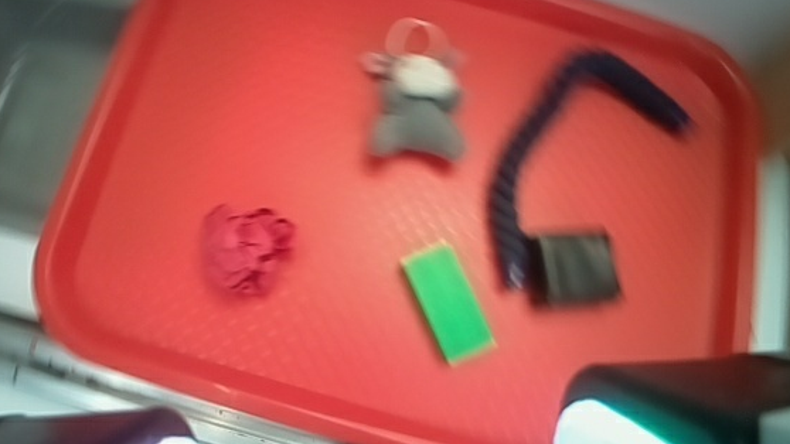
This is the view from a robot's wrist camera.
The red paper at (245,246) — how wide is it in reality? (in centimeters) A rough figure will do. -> 5 centimeters
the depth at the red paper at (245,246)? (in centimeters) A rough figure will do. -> 26 centimeters
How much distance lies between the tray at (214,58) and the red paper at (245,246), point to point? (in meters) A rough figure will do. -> 0.13 meters
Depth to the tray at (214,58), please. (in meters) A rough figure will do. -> 0.29 meters
